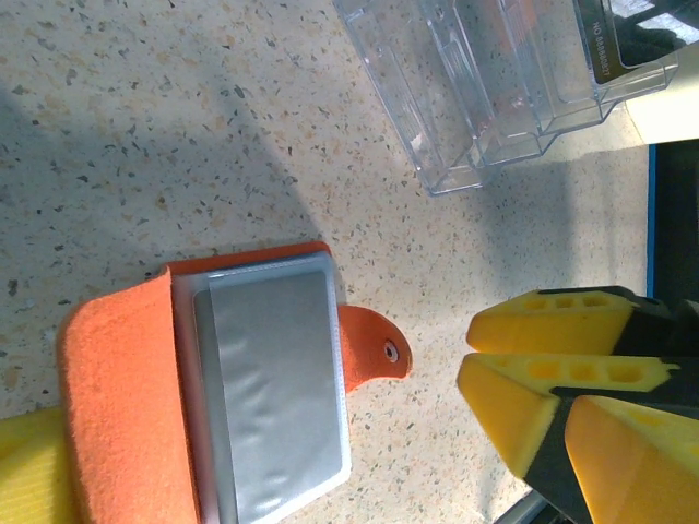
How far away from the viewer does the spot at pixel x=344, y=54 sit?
19.3 cm.
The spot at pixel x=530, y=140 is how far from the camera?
22.8 cm.
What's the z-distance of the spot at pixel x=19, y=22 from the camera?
11.5 cm.
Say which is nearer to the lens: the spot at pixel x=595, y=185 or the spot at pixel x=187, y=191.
The spot at pixel x=187, y=191.
